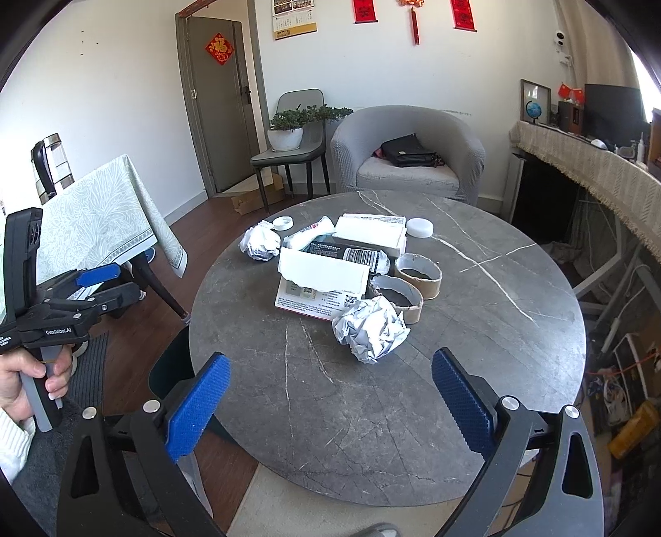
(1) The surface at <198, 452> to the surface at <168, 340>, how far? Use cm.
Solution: Just about 51.2 cm.
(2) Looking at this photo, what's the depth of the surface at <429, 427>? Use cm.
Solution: About 14.3 cm from the camera.
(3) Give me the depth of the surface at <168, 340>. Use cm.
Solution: It's 88.2 cm away.
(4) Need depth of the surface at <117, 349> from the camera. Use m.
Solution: Roughly 0.844 m from the viewpoint.
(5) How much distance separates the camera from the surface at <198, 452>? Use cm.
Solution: Looks like 54.0 cm.
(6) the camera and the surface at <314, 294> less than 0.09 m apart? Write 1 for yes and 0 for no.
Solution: 0
